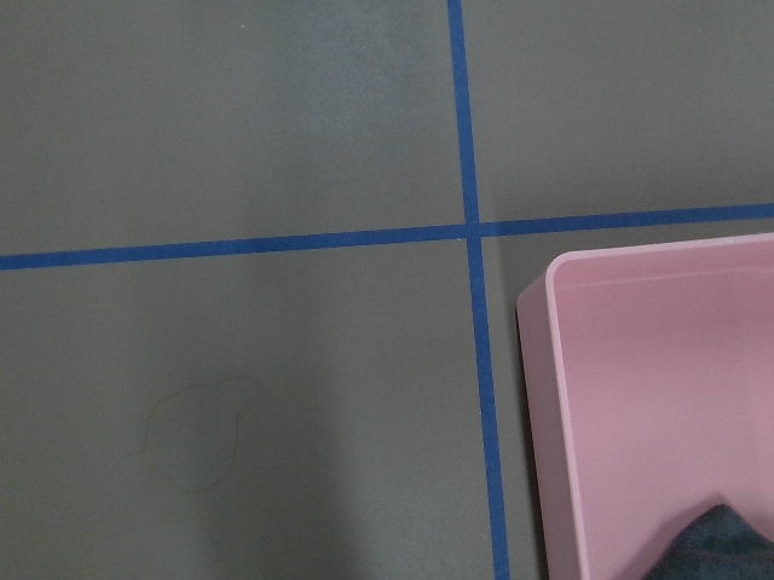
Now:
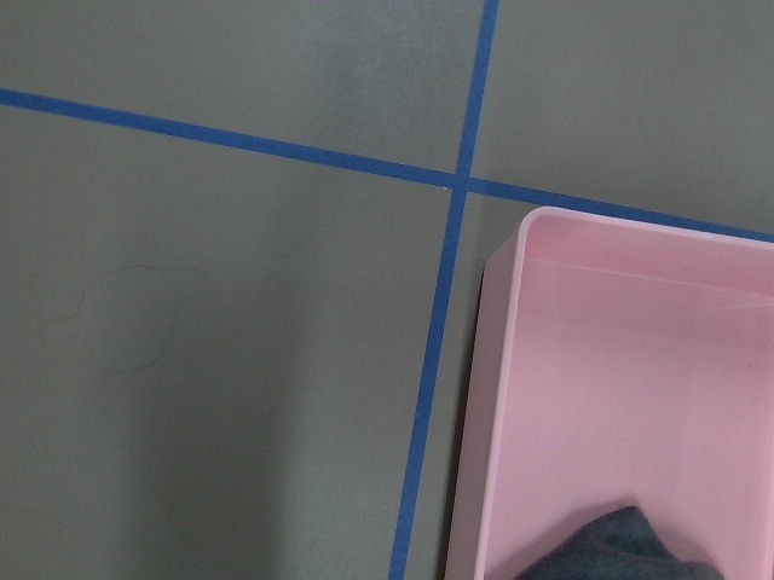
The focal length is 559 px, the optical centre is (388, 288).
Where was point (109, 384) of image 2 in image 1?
[190, 505]
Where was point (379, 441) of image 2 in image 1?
[457, 499]
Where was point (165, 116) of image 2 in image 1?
[181, 240]
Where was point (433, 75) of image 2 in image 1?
[421, 136]
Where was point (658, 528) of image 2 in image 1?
[752, 519]
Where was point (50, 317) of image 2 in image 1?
[121, 455]
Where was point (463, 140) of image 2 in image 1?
[465, 190]
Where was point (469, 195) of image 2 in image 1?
[484, 240]
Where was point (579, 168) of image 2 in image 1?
[583, 187]
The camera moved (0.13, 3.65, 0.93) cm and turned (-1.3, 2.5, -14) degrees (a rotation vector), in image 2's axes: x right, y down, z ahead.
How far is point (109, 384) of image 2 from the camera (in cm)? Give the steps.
Match in image 1: (190, 505)
Lens distortion: small
With the camera's turn undone = (190, 505) rotated by (1.3, -2.5, 14) degrees = (118, 437)
Parallax in y = 437 - 384 = 53 px
Pixels from centre = 437 - 288 = 149 px
Depth = (focal length * move down - pixels from centre * move ahead) / parallax = (559 * 3.65 - 149 * 0.93) / 53 = (2040.35 - 138.57) / 53 = 1901.78 / 53 = 35.9 cm
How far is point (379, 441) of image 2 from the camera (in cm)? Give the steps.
Match in image 1: (457, 499)
Lens distortion: small
With the camera's turn undone = (457, 499) rotated by (1.3, -2.5, 14) degrees = (381, 492)
Parallax in y = 492 - 441 = 51 px
Pixels from centre = 492 - 288 = 204 px
Depth = (focal length * move down - pixels from centre * move ahead) / parallax = (559 * 3.65 - 204 * 0.93) / 51 = (2040.35 - 189.72) / 51 = 1850.63 / 51 = 36.3 cm
